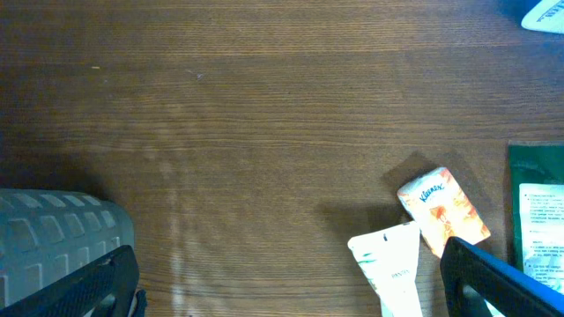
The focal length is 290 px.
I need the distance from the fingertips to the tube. 0.201 metres
